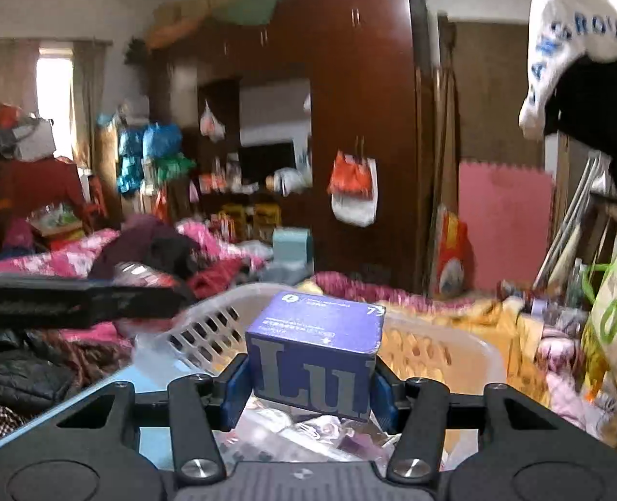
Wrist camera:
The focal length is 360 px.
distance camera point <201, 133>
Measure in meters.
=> 3.15
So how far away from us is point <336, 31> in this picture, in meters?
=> 2.26
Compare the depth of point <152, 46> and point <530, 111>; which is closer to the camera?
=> point <530, 111>
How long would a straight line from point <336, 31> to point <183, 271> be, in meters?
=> 2.06
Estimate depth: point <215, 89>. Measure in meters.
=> 3.15
